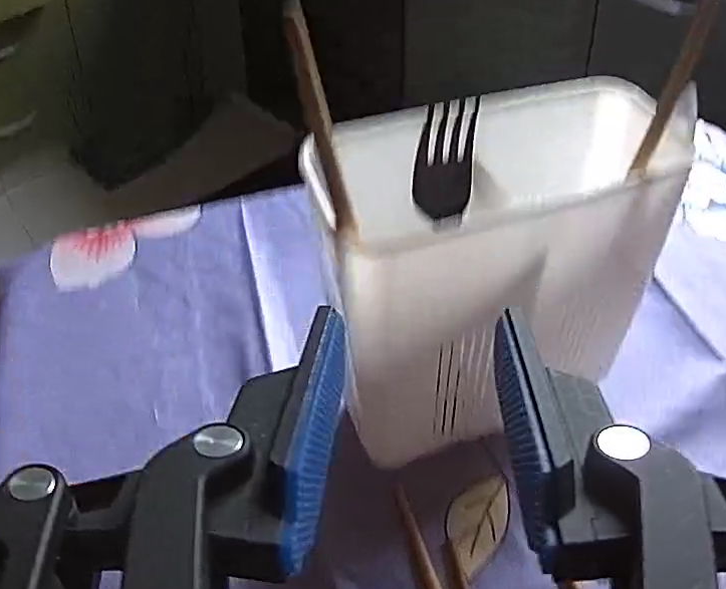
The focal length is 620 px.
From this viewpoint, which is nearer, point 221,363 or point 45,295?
point 221,363

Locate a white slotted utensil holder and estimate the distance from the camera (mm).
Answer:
[504,262], 202 mm

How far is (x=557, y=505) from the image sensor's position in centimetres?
7.7

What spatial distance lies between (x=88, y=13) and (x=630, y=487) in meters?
1.771

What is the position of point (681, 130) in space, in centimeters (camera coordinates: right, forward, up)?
(12.3, 21.0, 6.0)

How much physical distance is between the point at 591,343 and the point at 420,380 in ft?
0.288

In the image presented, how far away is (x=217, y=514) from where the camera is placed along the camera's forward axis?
0.250 feet

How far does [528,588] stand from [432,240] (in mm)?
175

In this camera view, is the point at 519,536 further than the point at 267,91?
No

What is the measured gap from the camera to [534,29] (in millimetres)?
904

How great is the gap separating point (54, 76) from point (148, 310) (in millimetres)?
1476

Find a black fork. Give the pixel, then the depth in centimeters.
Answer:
(446, 162), 23.9 centimeters

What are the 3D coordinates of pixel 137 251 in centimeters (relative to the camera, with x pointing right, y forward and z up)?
(-15.7, 41.1, 2.5)

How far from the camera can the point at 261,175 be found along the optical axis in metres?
1.640

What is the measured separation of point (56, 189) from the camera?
5.366 feet

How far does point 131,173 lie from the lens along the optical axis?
168.0 cm

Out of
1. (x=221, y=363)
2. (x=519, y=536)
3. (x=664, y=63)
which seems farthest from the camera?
(x=664, y=63)

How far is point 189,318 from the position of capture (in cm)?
36.9

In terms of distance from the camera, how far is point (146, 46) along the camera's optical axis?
1.648 metres
